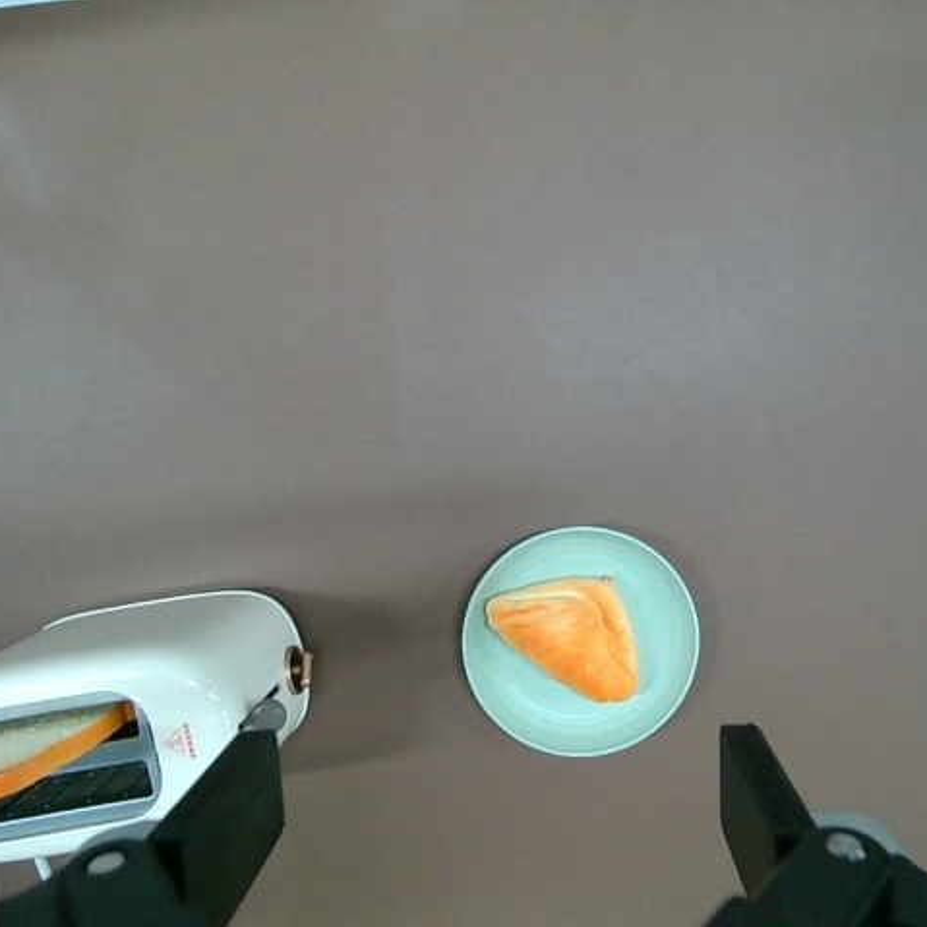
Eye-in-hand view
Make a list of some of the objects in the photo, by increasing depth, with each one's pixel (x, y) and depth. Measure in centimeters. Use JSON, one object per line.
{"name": "bread slice", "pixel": [579, 631], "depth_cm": 60.3}
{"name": "light green plate", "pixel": [535, 711], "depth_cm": 64.4}

